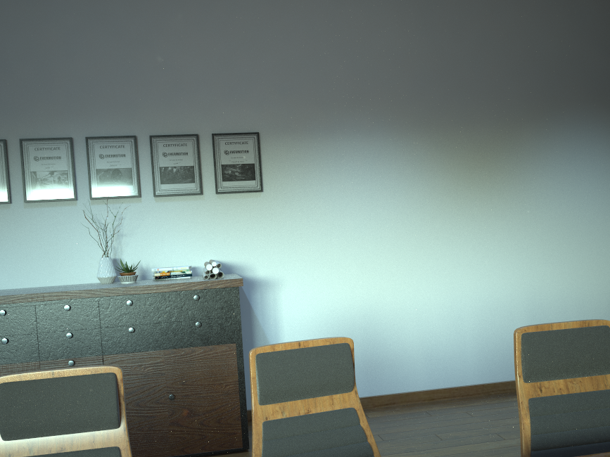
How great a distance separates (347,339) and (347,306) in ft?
9.75

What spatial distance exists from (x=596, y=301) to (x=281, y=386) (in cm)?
446

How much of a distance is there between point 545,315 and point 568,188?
1.17 meters

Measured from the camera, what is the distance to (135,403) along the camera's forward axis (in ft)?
13.8

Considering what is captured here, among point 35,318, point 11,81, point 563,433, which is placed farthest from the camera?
point 11,81

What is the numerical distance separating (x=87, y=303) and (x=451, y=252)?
302 centimetres

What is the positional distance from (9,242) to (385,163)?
3066 mm

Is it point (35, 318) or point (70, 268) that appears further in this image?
point (70, 268)

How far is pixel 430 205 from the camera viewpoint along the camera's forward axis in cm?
540

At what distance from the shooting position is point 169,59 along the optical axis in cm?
503

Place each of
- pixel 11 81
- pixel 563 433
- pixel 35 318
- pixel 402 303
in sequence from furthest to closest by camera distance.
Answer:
pixel 402 303
pixel 11 81
pixel 35 318
pixel 563 433

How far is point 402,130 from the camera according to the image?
536 cm

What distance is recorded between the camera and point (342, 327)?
5.23 metres

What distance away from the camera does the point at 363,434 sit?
7.29 ft

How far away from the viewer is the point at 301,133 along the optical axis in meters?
5.21

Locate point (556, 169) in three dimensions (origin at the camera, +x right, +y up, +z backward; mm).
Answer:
(2263, 526, -5621)

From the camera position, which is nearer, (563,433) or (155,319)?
(563,433)

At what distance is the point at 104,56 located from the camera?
4936mm

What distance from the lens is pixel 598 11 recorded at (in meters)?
5.73

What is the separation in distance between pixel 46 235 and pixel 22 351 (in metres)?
1.07

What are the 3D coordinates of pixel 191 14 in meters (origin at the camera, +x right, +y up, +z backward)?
(-0.91, 1.71, -5.07)

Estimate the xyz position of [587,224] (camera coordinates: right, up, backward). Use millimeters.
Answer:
(2567, 34, -5669)

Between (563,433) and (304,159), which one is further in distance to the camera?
(304,159)
